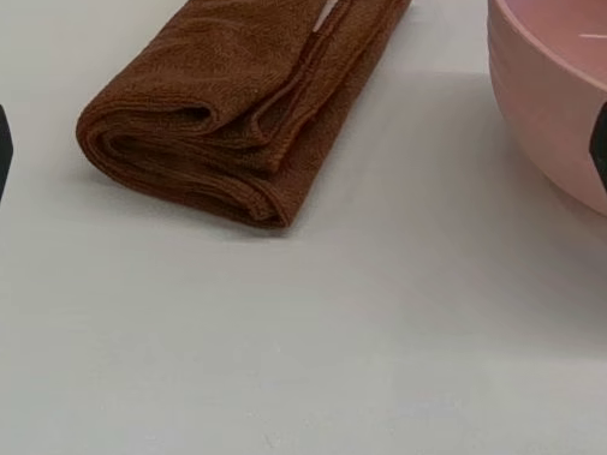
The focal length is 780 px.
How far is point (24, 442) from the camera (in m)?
0.214
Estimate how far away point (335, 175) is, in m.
0.299
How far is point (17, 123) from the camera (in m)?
0.317
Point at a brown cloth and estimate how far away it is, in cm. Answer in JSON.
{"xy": [207, 127], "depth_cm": 26.0}
